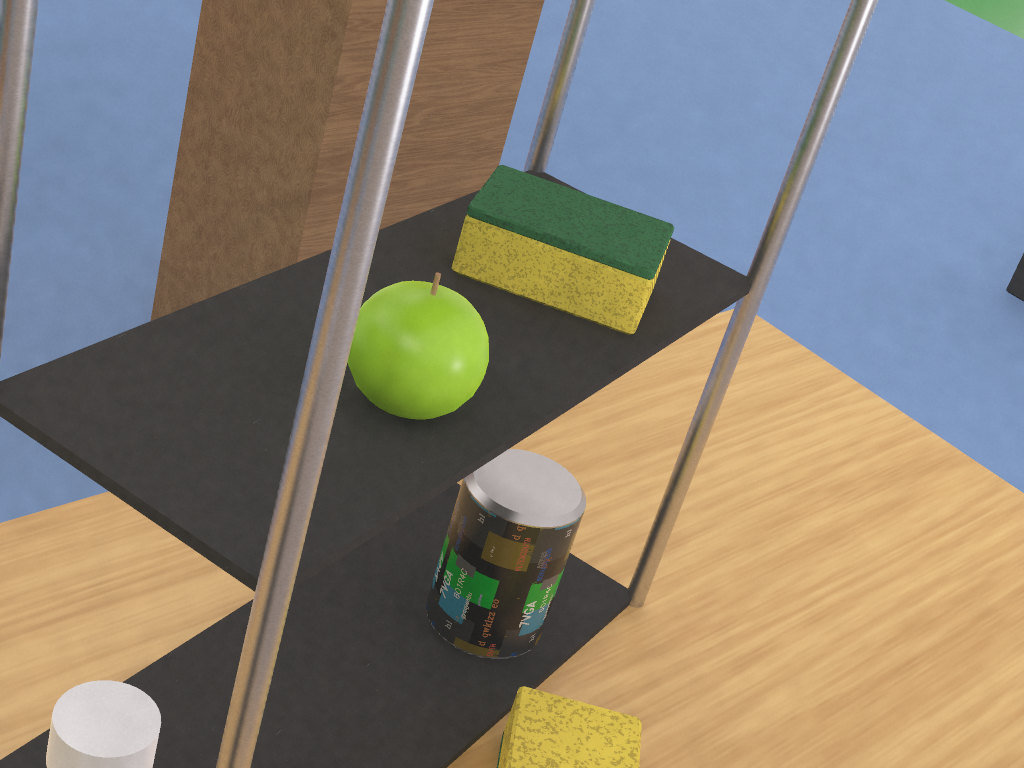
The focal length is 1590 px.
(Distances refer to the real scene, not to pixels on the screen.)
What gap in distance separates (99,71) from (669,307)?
7.850ft

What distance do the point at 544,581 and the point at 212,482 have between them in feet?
1.107

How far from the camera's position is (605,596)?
1043 mm

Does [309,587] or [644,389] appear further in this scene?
[644,389]

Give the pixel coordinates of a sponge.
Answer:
(562,248)

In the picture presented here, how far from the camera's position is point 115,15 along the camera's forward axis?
3286 millimetres

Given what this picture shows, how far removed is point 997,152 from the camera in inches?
158.25

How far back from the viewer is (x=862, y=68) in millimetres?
4333

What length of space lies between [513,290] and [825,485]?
49.4cm

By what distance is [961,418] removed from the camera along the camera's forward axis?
8.980 feet

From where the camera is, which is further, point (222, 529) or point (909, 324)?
point (909, 324)

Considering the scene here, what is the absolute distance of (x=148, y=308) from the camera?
2362 mm

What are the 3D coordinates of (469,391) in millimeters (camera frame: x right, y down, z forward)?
(-19, 3, 697)

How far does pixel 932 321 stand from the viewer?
9.995 feet

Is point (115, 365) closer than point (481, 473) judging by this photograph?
Yes

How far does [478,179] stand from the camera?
7.205 feet

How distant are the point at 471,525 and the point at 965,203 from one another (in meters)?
2.967

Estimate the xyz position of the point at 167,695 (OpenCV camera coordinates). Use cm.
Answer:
(-18.9, 17.1, 86.8)
